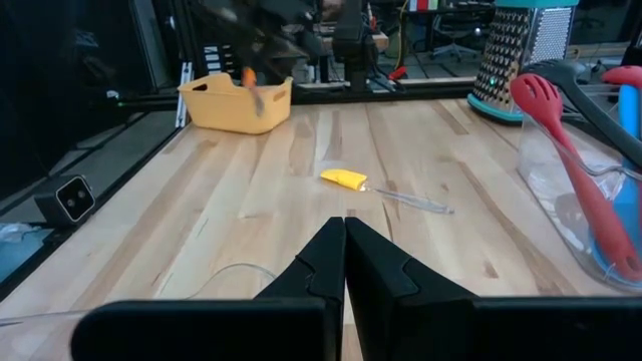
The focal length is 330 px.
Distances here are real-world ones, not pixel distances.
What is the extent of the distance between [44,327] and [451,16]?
3841 millimetres

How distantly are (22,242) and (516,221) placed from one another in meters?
0.546

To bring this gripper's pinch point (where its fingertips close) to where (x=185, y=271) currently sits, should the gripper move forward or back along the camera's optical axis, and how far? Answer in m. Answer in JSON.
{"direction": "forward", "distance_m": 0.205}

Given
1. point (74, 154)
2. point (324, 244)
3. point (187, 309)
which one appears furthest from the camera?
point (74, 154)

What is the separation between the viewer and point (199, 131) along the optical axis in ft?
2.050

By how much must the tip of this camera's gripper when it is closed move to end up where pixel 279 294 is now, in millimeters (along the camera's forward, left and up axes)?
(-49, 18, -2)

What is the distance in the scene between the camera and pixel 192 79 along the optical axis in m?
0.701

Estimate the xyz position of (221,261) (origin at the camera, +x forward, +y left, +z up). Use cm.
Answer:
(32.4, 9.9, -8.0)

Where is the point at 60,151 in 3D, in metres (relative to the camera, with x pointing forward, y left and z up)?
(2.315, 1.869, 0.209)

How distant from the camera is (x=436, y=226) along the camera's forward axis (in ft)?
1.150

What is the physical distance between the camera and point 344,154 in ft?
1.667

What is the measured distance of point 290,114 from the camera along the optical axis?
2.240 ft

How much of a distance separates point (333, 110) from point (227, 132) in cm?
22.3

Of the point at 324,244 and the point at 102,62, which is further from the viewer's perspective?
the point at 102,62

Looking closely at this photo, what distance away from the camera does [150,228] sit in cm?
37.7

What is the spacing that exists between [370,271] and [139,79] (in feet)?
2.990

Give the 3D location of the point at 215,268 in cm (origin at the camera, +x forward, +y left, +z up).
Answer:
(31.6, 10.3, -8.5)

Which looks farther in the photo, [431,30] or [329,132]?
[431,30]

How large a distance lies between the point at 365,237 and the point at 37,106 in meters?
2.882

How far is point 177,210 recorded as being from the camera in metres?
0.404

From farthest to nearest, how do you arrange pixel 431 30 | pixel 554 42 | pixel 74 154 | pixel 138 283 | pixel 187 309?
pixel 431 30, pixel 74 154, pixel 554 42, pixel 138 283, pixel 187 309

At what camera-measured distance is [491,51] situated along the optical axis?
0.583 meters

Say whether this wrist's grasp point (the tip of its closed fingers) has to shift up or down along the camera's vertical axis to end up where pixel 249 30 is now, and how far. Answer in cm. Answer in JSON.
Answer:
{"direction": "up", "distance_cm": 23.1}

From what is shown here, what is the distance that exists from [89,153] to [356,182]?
8.812 feet

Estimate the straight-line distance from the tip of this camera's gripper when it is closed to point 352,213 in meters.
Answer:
0.271

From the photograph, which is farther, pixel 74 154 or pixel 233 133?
pixel 74 154

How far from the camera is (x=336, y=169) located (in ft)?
1.489
